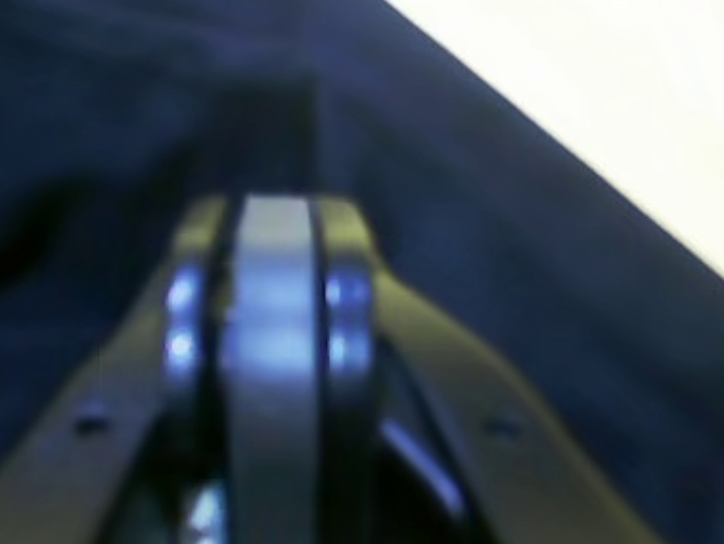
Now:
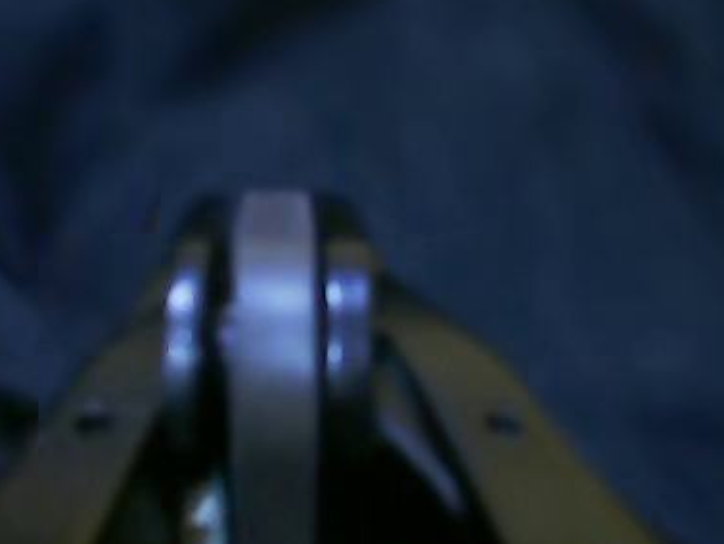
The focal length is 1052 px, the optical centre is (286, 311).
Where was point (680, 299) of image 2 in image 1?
[97, 319]
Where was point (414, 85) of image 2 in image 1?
out of view
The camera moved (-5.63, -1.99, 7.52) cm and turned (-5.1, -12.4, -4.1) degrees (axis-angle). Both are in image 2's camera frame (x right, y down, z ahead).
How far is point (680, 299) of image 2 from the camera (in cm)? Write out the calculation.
Match in image 1: (97, 319)
Lens distortion: small
Corrected for the turn = (97, 319) rotated by (5.1, 12.4, 4.1) degrees = (330, 220)
Shift in x = 330 - 680 = -350 px
Pixels from centre = 330 - 286 = 44 px
Depth = (focal length * move right - pixels from centre * move ahead) / shift = (1052 * (-5.63) - 44 * 7.52) / (-350) = (-5922.76 - 330.88) / (-350) = -6253.64 / (-350) = 17.9 cm
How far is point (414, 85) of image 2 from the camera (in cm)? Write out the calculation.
Match in image 1: out of view, so can't triangulate
Depth ~ 19.1 cm
